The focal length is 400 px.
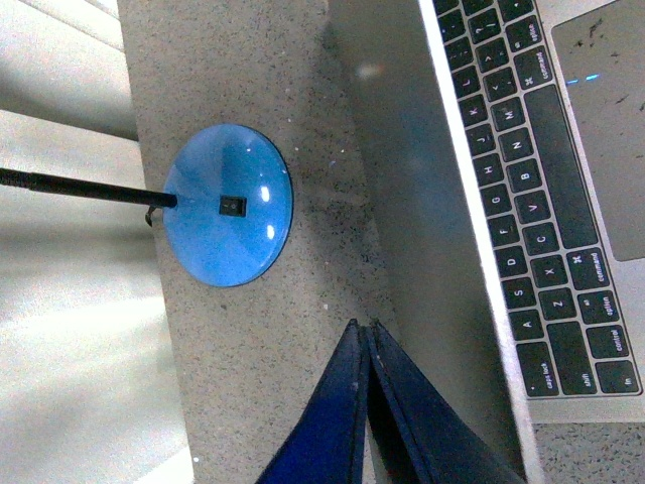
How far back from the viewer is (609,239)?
21.5 cm

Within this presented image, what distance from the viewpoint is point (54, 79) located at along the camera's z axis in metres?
0.36

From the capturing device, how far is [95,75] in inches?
15.43

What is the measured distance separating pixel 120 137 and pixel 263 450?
337 mm

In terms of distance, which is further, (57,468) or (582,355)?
(57,468)

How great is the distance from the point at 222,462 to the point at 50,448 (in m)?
0.14

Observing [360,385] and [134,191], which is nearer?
[360,385]

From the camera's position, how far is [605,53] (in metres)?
0.22

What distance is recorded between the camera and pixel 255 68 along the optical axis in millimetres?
340

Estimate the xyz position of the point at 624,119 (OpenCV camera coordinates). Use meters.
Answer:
(0.161, -0.068, 0.212)

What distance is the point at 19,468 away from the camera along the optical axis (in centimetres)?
28.8

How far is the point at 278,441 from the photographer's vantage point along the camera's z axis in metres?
0.33

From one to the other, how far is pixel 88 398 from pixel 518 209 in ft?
1.26

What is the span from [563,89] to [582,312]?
0.412ft

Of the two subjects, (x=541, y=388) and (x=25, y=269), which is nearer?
(x=541, y=388)

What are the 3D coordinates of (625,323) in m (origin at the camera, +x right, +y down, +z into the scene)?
(0.162, 0.040, 0.212)

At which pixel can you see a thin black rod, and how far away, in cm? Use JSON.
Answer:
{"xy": [71, 186], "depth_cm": 26.9}

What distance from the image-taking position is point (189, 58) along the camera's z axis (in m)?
0.38
